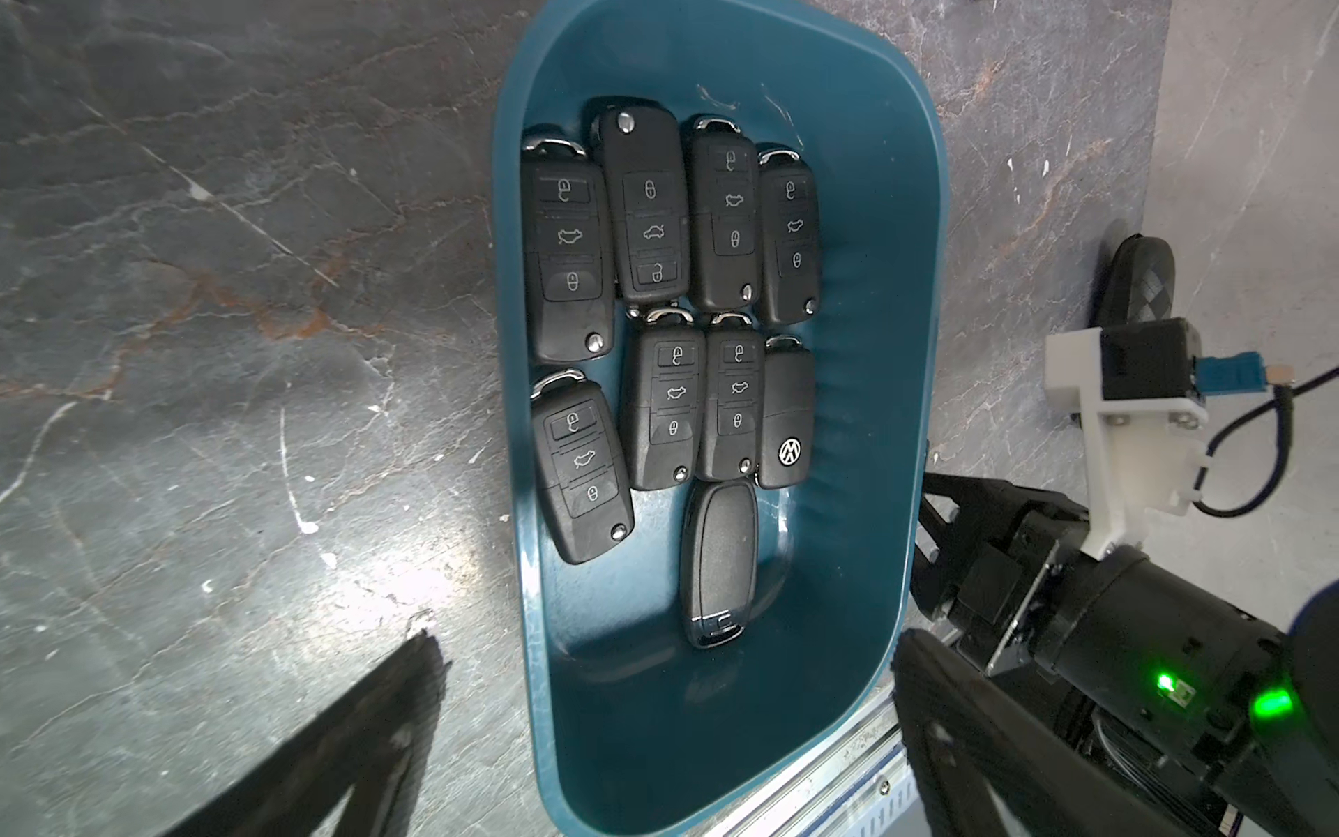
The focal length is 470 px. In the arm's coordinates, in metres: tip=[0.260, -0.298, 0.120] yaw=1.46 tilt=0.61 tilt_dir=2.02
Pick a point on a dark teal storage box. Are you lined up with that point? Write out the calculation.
Dark teal storage box: pixel (667, 725)
Where the gripper would land if lowered straight down: (545, 515)
Gap right in the image ~ 0.045 m
Gap up in the image ~ -0.093 m
Image right, in the arm's axes = (cos(yaw), sin(yaw)) = (cos(1.46), sin(1.46)) = (0.111, 0.994)
Image up, in the arm's axes = (-sin(yaw), cos(yaw)) = (-0.994, 0.111)
Move = gap right * image right + gap up * image up = 0.045 * (0.111, 0.994) + (-0.093) * (-0.994, 0.111) = (0.097, 0.034) m
New position = tip + move = (0.260, -0.298) + (0.097, 0.034) = (0.357, -0.264) m
Distance to move = sqrt(0.097**2 + 0.034**2) = 0.103 m
Lined up (within 0.02 m)? 0.103 >= 0.02, so no
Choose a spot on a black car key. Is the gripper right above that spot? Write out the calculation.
Black car key: pixel (579, 455)
Where the gripper would land if lowered straight down: (545, 515)
Gap right in the image ~ 0.013 m
Gap up in the image ~ 0.021 m
Image right, in the arm's axes = (cos(yaw), sin(yaw)) = (cos(1.46), sin(1.46)) = (0.111, 0.994)
Image up, in the arm's axes = (-sin(yaw), cos(yaw)) = (-0.994, 0.111)
Move = gap right * image right + gap up * image up = 0.013 * (0.111, 0.994) + 0.021 * (-0.994, 0.111) = (-0.019, 0.015) m
New position = tip + move = (0.260, -0.298) + (-0.019, 0.015) = (0.241, -0.283) m
Distance to move = sqrt((-0.019)**2 + 0.015**2) = 0.024 m
Lined up (within 0.02 m)? 0.024 >= 0.02, so no
